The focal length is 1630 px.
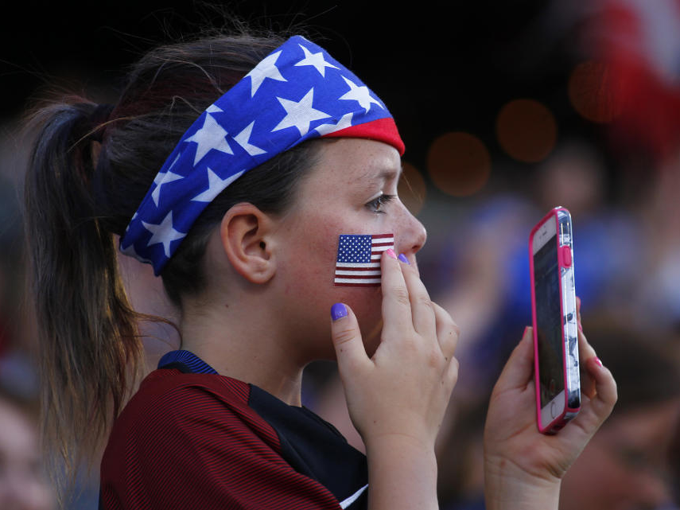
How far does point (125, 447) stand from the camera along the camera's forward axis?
2.72 meters

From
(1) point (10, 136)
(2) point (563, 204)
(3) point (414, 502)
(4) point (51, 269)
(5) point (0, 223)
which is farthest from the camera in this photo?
(2) point (563, 204)

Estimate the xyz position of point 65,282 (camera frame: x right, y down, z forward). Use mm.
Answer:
(-630, 64, 3734)

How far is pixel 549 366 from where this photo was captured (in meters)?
3.48

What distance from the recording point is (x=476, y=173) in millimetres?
8830

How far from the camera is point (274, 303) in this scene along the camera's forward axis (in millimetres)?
3163

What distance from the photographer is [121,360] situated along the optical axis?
381 cm

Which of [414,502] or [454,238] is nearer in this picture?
[414,502]

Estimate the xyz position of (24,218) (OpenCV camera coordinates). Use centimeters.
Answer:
(-75, -9, 387)

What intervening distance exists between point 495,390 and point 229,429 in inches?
49.8

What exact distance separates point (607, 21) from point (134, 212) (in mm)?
5361

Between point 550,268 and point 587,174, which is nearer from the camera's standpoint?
point 550,268

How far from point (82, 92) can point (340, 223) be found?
1.50 m

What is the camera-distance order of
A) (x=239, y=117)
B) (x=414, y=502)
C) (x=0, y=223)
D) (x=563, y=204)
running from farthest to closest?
(x=563, y=204)
(x=0, y=223)
(x=239, y=117)
(x=414, y=502)

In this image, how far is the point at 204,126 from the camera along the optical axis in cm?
318

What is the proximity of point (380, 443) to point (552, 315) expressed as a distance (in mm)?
774

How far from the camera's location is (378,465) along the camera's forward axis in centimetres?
275

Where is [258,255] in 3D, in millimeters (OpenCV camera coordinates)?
(-159, 2, 3181)

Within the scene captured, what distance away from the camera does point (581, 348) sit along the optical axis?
3.63 m

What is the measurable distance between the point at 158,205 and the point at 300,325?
1.19ft

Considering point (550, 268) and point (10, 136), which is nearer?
point (550, 268)

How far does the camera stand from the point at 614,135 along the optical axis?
8.48 m

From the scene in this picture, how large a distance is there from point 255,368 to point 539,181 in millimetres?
5546
